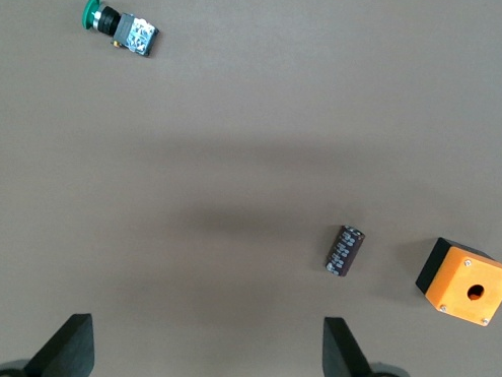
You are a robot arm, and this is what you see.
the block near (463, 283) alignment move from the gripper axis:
Right by 292 mm / down by 99 mm.
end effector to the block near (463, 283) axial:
304 mm.
